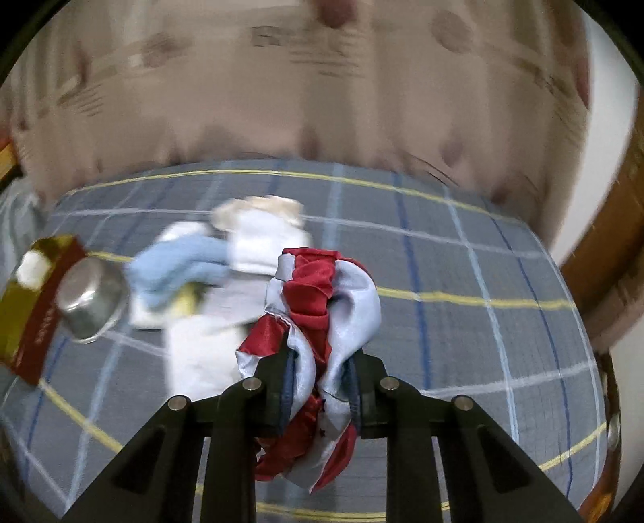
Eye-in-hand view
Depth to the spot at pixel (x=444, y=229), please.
343 mm

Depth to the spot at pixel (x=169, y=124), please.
355 mm

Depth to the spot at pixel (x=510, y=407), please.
168 mm

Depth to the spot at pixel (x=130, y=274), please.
195 mm

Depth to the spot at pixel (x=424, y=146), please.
382 mm

